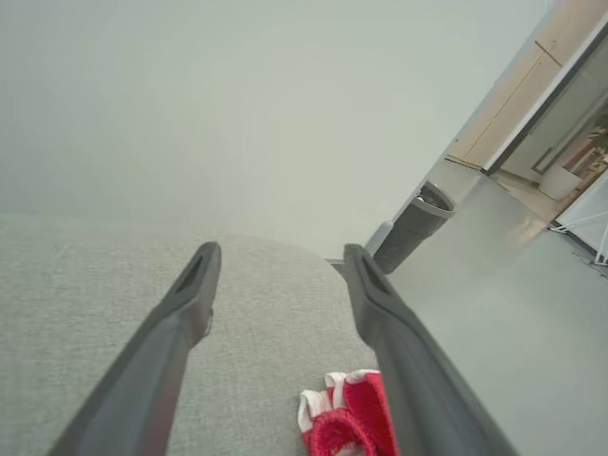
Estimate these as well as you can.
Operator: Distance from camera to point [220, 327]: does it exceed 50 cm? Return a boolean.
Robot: False
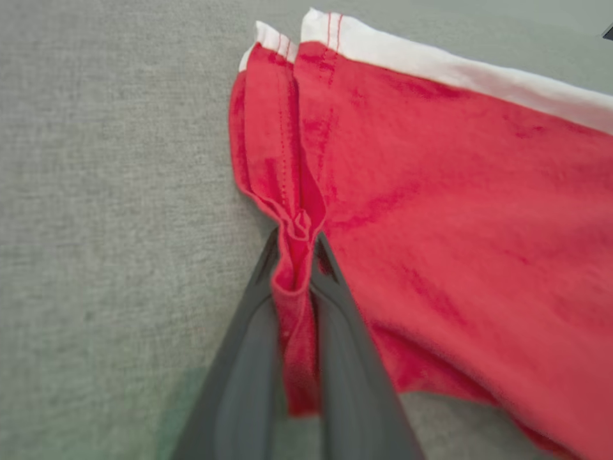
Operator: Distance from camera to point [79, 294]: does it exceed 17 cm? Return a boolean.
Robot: False
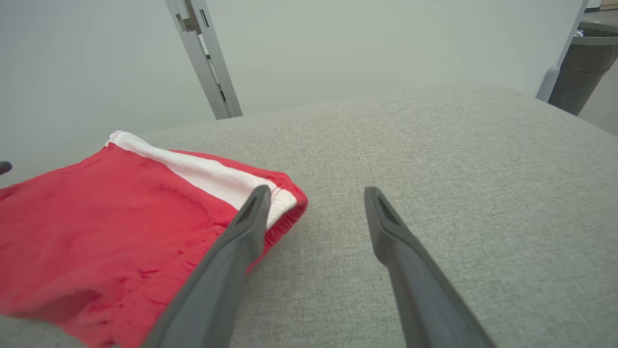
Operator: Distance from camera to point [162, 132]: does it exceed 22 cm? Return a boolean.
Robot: True
